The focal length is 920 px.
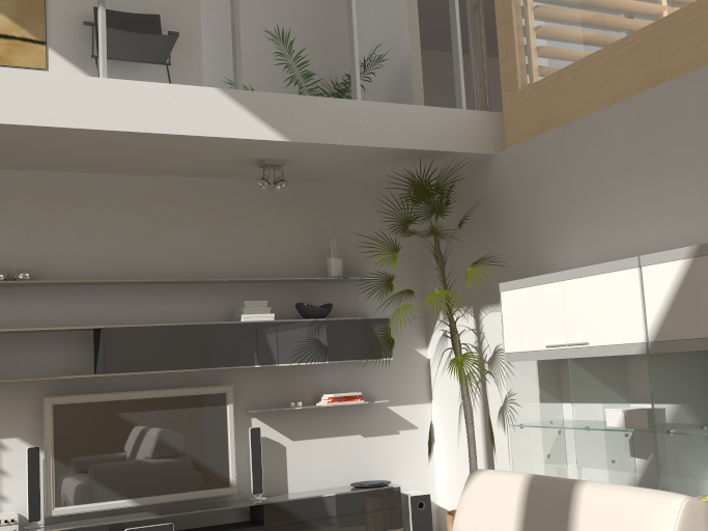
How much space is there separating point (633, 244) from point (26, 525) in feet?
13.2

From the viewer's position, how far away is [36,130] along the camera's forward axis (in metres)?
5.09

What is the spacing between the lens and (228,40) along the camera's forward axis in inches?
312

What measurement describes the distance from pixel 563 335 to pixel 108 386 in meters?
2.98

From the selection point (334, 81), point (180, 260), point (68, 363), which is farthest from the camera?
point (334, 81)

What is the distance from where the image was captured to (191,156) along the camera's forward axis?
19.3ft

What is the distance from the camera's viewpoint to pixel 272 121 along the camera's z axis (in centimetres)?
560

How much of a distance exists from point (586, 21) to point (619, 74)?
0.48 m

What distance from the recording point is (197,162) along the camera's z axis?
604 centimetres

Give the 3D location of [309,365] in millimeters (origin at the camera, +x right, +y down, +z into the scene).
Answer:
(-322, 725, 6683)

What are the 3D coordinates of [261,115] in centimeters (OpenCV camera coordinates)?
(-56, -91, 558)

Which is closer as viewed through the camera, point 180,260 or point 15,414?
point 15,414

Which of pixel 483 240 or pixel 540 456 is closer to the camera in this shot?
pixel 540 456

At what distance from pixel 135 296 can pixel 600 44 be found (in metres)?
3.40

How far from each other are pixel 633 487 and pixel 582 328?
1880 millimetres

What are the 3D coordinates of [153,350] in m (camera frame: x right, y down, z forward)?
(-1.28, 0.54, 5.93)

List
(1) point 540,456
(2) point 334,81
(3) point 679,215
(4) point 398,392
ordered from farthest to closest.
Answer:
(2) point 334,81, (4) point 398,392, (1) point 540,456, (3) point 679,215

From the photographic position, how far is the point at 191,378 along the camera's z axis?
20.7 feet

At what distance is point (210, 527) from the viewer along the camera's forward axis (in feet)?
20.3

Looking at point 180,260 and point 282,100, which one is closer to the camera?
point 282,100

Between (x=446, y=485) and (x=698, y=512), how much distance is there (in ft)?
13.7

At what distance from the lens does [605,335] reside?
15.3 ft

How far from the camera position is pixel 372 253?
7021 millimetres
